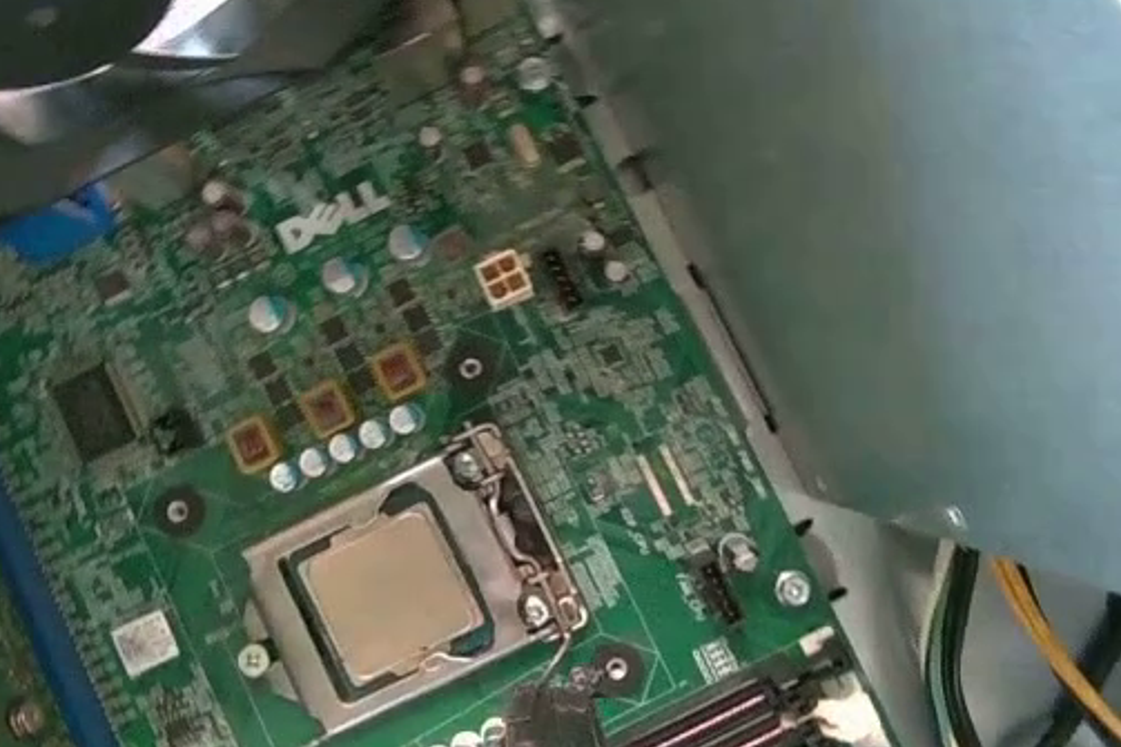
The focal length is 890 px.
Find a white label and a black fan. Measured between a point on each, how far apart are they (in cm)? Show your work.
White label: pixel (355, 206), depth ≈ 20.7 cm
Black fan: pixel (23, 34), depth ≈ 11.2 cm
Offset in the image plane ≈ 2.9 cm
Depth offset = 20.7 − 11.2 = 9.5 cm
Total distance = √(offset in the image plane² + depth offset²) = √(2.9² + 9.5²) = 9.9 cm
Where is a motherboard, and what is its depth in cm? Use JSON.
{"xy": [197, 520], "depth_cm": 20.3}
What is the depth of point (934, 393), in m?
0.120
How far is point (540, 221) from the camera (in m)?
0.205
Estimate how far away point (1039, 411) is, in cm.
9.7
